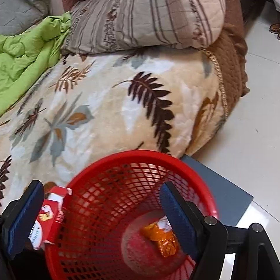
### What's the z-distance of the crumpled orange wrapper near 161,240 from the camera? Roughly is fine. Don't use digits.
two hundred sixty-six millimetres

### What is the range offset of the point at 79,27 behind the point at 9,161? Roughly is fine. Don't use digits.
one hundred ninety-five millimetres

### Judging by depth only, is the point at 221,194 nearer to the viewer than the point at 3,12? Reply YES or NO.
YES

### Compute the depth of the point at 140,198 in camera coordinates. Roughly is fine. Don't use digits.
three hundred eleven millimetres

